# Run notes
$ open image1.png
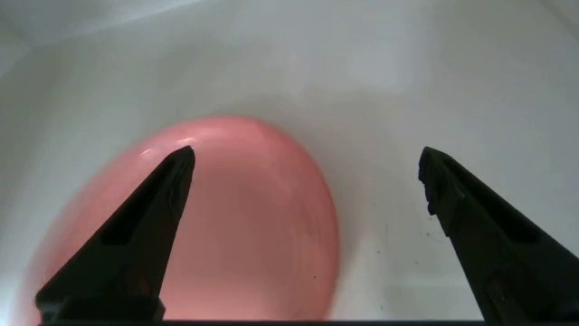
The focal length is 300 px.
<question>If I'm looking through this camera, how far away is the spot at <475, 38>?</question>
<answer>roughly 19.2 centimeters</answer>
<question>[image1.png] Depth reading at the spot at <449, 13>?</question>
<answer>roughly 21.3 centimeters</answer>
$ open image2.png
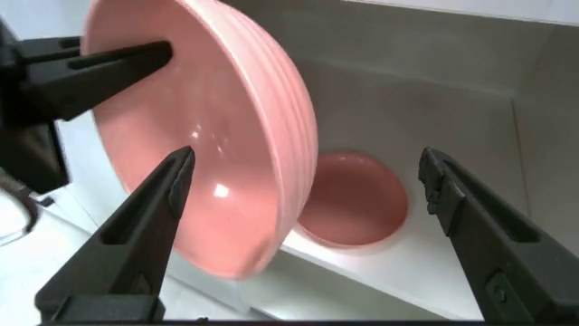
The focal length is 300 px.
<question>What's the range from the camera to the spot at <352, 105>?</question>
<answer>roughly 57.1 centimeters</answer>
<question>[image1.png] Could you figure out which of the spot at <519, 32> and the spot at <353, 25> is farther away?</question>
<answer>the spot at <353, 25></answer>
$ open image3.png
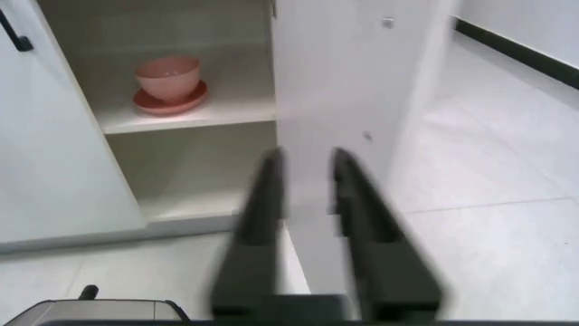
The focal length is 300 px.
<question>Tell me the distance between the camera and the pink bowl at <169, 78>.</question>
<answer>roughly 61.2 centimeters</answer>
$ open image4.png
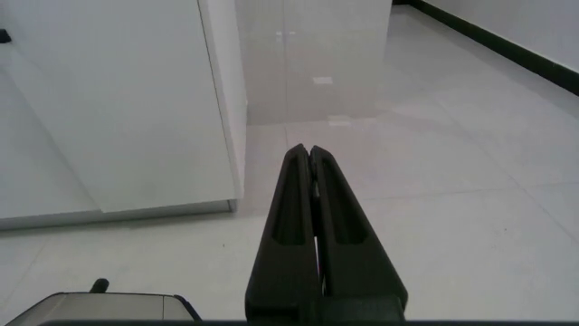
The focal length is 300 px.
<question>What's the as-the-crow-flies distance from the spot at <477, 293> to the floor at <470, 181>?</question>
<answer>roughly 41.9 centimeters</answer>
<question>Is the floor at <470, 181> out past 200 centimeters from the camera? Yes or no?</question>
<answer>no</answer>
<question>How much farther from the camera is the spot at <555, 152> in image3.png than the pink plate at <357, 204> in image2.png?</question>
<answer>75.4 centimeters</answer>
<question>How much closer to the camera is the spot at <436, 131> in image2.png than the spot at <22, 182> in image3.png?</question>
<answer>15.2 centimeters</answer>
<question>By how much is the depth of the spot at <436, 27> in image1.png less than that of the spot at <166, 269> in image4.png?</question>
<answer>60.6 centimeters</answer>
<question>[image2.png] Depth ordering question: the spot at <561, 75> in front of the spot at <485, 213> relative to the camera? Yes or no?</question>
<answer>no</answer>
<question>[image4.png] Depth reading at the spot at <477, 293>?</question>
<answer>roughly 73.7 centimeters</answer>
